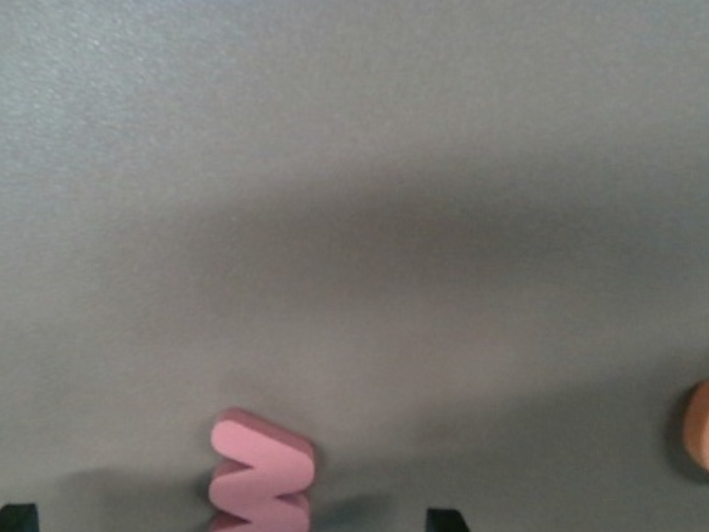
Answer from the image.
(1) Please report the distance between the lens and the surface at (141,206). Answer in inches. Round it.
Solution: roughly 6 in
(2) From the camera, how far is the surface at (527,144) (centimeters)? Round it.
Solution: roughly 16 cm
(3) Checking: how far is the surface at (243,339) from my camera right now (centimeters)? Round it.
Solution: roughly 16 cm
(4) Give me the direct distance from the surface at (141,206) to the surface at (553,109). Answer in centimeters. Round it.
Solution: roughly 9 cm
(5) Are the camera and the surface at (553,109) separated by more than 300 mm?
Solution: no
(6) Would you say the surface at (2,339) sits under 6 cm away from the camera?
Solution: no
